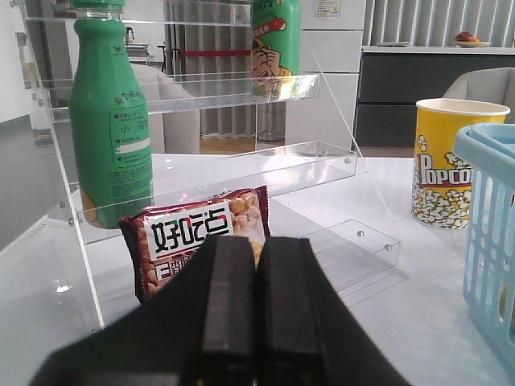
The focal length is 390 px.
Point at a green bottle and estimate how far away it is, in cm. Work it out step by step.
Position in the image: (109, 121)
Edges: (70, 116), (147, 108)
Span in pixels = sqrt((147 - 70)**2 + (116 - 108)**2) = 77 px
Real span ~ 6.4 cm
Depth = focal length * real span / span in pixels = 390 * 6.4 / 77 = 32.4 cm
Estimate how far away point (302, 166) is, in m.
0.471
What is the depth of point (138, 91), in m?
0.348
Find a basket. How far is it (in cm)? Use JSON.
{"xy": [491, 240], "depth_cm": 35.0}
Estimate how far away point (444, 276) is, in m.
0.476
